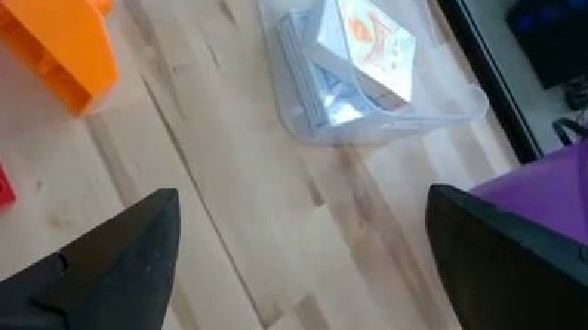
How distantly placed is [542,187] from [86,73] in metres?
0.292

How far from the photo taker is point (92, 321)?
2.56 inches

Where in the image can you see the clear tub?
(427, 107)

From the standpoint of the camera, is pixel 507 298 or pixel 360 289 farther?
pixel 360 289

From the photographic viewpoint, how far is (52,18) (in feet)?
0.746

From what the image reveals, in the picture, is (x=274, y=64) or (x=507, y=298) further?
(x=274, y=64)

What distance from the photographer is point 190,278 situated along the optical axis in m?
0.270

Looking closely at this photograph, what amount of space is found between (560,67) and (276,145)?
2779 mm

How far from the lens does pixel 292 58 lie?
1.132 ft

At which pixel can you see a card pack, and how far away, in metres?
(368, 45), 0.354 metres

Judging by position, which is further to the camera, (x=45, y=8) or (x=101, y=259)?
(x=45, y=8)

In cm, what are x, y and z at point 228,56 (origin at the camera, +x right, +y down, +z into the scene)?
(-4.5, -7.4, 32.7)

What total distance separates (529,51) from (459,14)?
2546mm

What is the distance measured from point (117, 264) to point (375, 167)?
32.6 cm

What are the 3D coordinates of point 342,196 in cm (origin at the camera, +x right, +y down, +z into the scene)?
(3.5, 2.2, 35.6)

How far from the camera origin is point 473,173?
0.465 metres

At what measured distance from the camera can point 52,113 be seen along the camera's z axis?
0.809ft

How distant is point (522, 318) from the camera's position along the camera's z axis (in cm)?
7.8

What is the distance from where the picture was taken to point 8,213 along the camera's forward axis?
0.729 ft
